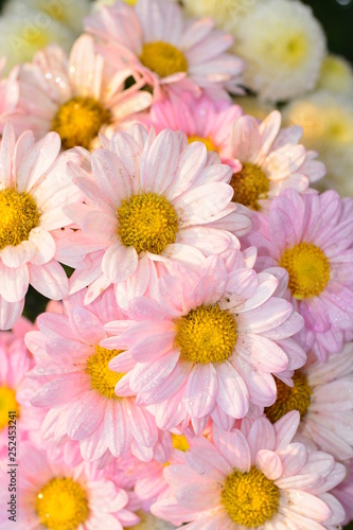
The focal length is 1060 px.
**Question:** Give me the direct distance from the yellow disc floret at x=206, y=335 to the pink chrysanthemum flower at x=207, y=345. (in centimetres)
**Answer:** 0.3 centimetres

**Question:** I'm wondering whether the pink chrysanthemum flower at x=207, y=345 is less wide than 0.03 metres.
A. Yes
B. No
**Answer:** B

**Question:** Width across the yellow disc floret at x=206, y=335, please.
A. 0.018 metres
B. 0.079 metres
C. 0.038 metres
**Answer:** A

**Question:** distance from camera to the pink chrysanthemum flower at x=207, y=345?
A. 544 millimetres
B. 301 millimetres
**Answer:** B

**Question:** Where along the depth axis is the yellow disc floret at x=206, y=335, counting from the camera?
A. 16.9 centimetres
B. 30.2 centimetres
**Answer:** B

